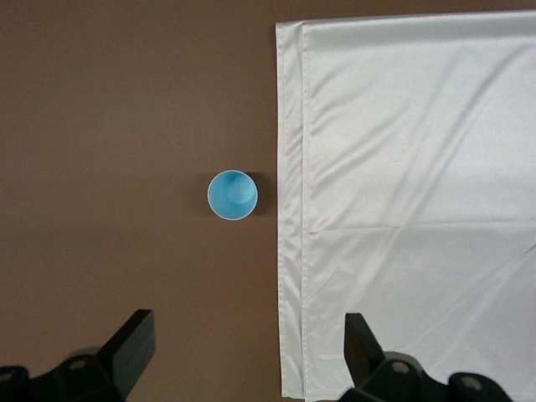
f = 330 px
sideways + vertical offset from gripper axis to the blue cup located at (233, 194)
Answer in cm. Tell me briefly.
You'd move 5.6 cm left and 4.4 cm up.

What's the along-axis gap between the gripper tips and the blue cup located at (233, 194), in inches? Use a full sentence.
Ignoring sideways offset, the blue cup located at (233, 194) is ahead of the fingertips along the tool axis by 16.3 in.

